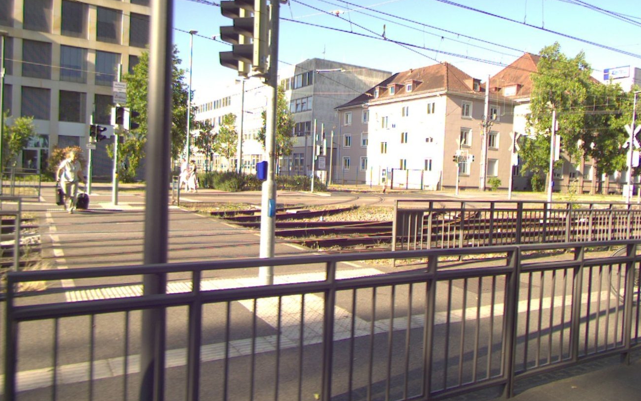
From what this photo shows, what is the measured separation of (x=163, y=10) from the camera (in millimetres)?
2176

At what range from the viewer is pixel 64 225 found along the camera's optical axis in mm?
9936

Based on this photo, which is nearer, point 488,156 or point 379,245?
point 379,245

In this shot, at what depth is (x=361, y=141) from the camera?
208ft

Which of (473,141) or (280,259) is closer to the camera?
(280,259)

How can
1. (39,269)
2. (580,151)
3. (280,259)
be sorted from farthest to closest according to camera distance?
(580,151)
(280,259)
(39,269)

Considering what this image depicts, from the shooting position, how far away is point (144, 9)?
208 centimetres

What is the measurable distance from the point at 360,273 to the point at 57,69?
4254 centimetres

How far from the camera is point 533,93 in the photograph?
54.4m

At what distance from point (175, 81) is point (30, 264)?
79.2 ft

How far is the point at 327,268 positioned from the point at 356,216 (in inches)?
393

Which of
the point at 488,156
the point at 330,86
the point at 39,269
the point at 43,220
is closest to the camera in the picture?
the point at 39,269

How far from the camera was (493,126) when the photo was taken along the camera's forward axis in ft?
182

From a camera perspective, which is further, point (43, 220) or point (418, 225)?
point (43, 220)

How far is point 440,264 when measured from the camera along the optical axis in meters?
7.54

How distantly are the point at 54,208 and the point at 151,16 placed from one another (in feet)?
42.1

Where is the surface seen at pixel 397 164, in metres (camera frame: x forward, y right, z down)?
(57.62, 9.18, -4.15)

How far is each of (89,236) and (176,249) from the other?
6.32 feet

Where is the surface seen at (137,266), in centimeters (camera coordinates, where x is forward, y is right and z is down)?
(643, -245, 85)

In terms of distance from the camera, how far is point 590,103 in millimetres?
59338

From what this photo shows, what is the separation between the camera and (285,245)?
8.68 m

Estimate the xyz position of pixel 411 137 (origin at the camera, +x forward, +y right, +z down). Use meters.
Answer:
(55.13, 10.27, -6.89)

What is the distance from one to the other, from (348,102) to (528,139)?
2291cm
